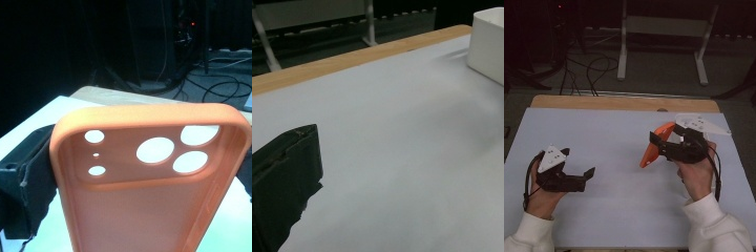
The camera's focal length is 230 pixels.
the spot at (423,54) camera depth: 47 cm
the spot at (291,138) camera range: 8 cm
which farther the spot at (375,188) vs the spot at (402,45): the spot at (402,45)
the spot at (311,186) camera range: 9 cm
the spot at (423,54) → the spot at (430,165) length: 29 cm
